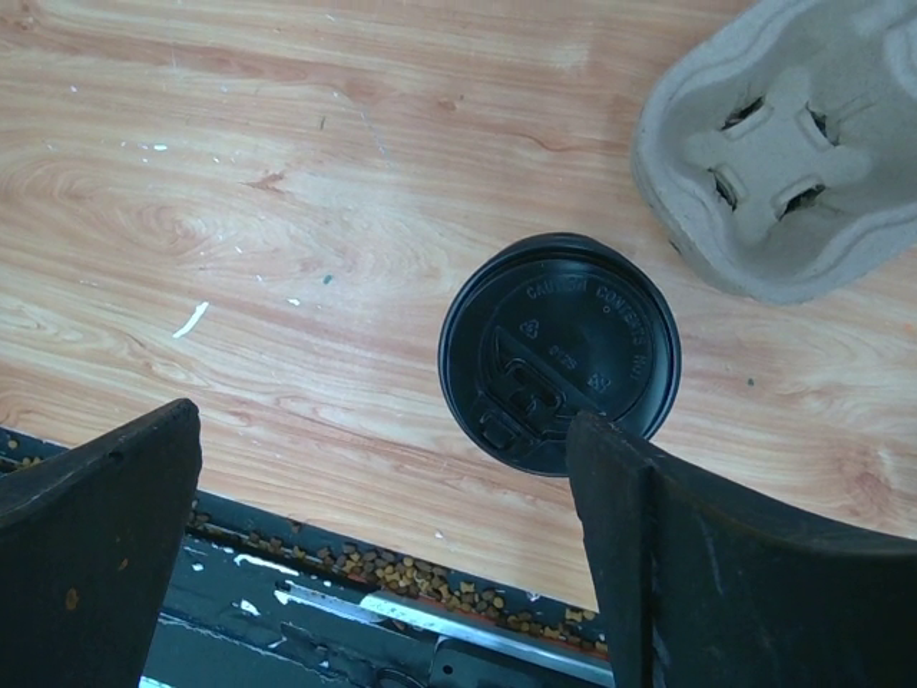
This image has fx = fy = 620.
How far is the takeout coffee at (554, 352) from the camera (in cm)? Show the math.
Actual size ≈ 8.6 cm
Edges: (446, 401), (665, 303)
Apparent size = √((665 − 446)² + (401 − 303)²) = 240 px
Depth = focal length × actual size / apparent size = 620 × 8.6 / 240 = 22.2 cm
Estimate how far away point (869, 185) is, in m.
0.25
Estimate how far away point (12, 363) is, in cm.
42.5
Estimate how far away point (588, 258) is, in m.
0.21
